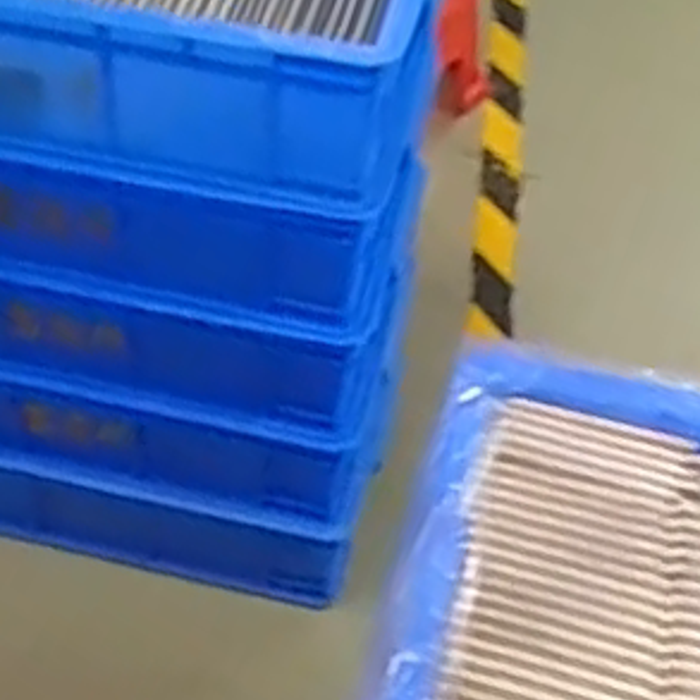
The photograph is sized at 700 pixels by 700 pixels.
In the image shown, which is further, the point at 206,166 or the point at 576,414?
the point at 206,166

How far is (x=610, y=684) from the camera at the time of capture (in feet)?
1.875

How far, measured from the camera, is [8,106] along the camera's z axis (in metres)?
0.736

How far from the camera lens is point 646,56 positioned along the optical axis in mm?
2325

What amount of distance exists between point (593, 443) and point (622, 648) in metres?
0.106

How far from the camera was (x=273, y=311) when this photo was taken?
0.801 m

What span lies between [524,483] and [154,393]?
0.342 meters

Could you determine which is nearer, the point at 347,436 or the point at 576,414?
the point at 576,414

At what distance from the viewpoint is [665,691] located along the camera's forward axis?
0.574 m

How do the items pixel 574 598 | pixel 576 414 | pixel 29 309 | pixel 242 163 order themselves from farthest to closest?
pixel 29 309 > pixel 242 163 > pixel 576 414 > pixel 574 598

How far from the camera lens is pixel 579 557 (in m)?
0.601

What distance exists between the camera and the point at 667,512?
0.628 m

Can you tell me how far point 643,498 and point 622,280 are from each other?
143.2 centimetres

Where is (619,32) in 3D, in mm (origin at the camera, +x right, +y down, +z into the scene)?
(464, -548, 2319)

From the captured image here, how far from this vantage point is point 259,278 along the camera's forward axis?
79.3 cm

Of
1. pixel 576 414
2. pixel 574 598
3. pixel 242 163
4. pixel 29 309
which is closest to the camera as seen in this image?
pixel 574 598

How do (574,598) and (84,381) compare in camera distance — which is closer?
(574,598)

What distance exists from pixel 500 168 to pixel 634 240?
73.4 centimetres

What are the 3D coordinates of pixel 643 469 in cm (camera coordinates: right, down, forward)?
(13.9, 5.7, 64.8)

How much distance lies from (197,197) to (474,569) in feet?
0.968

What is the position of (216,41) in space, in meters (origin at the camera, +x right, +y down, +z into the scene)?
(-0.069, -0.158, 0.676)

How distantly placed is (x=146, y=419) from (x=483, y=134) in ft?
2.032

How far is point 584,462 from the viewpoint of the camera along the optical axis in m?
0.637
